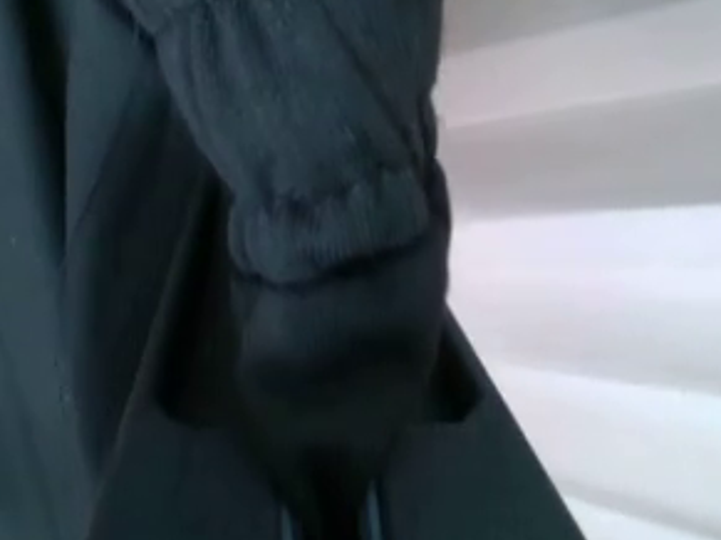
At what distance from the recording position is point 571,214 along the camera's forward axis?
78.2 cm

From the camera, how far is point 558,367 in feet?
3.038

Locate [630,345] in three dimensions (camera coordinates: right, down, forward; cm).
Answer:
(25.4, 7.1, 83.1)

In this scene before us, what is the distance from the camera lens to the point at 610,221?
74.9 centimetres

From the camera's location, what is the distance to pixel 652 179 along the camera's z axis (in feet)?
2.259

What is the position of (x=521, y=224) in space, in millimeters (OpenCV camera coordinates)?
(157, -48, 842)

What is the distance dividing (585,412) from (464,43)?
16.45 inches

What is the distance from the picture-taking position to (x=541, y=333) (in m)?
0.923

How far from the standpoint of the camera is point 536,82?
0.723 metres

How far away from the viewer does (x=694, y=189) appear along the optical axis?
2.178ft

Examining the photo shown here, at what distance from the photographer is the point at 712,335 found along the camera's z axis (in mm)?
739

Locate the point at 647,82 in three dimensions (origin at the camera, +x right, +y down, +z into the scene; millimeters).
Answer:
(214, -144, 641)

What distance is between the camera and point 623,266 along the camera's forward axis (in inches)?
30.38
